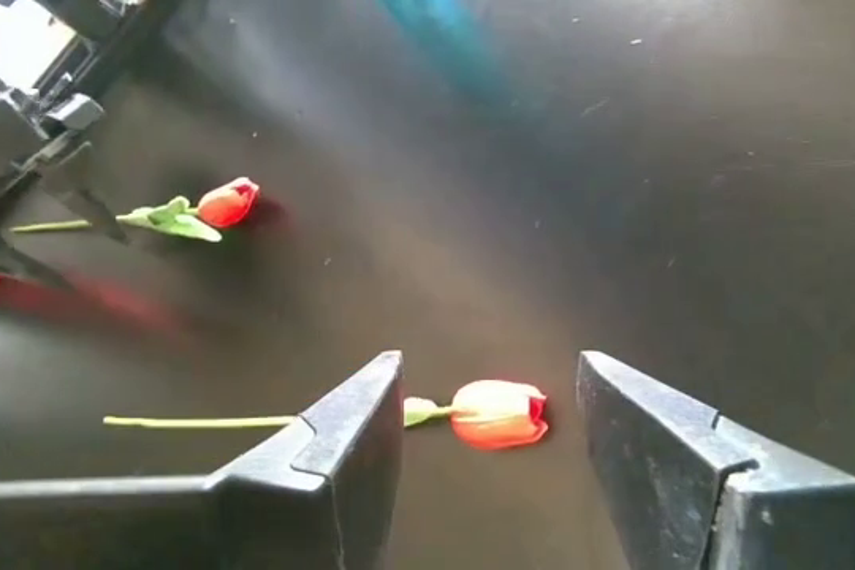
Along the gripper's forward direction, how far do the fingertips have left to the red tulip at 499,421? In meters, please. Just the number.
0.116
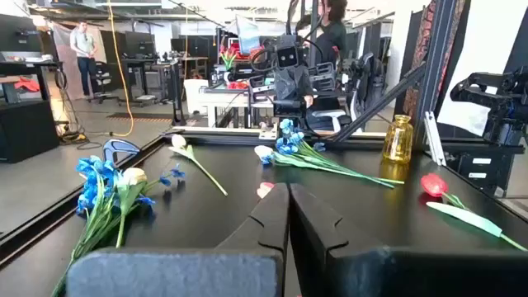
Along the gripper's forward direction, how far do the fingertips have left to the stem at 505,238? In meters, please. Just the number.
0.214
